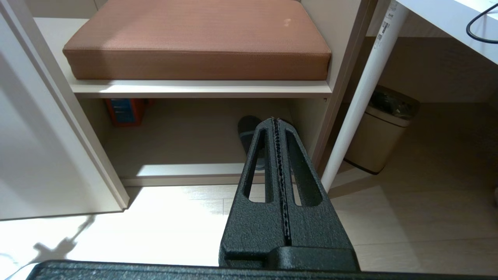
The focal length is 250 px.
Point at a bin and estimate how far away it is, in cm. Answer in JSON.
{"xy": [391, 110], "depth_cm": 83.5}
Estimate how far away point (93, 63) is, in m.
0.636
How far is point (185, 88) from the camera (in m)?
0.665
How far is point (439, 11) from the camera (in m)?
0.314
